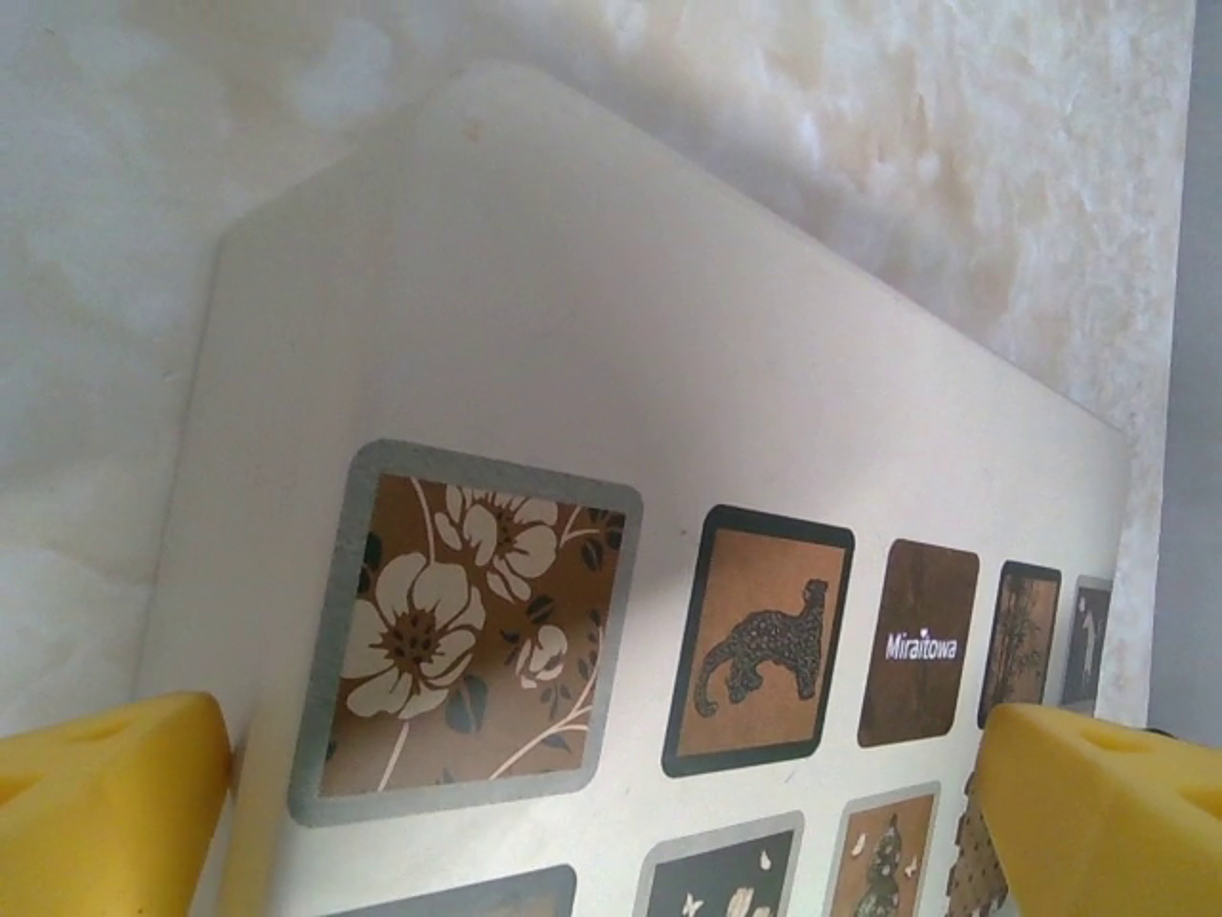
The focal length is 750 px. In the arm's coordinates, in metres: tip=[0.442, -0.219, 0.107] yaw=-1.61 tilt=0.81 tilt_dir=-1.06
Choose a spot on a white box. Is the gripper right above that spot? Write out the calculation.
White box: at (573, 344)
Where the gripper would land: (594, 733)
Gap right in the image ≈ -0.005 m
Gap up in the image ≈ 0.048 m
Image right, in the arm's axes = (cos(yaw), sin(yaw)) = (cos(-1.61), sin(-1.61)) = (-0.039, -0.999)
Image up, in the arm's axes = (-sin(yaw), cos(yaw)) = (0.999, -0.039)
Move = gap right × image right + gap up × image up = -0.005 × (-0.039, -0.999) + 0.048 × (0.999, -0.039) = (0.048, 0.003) m
Target = tip + move = (0.442, -0.219) + (0.048, 0.003) = (0.490, -0.216) m
Length of the move = √(0.048² + 0.003²) = 0.048 m
Lined up (within 0.02 m)? 0.048 ≥ 0.02, so no
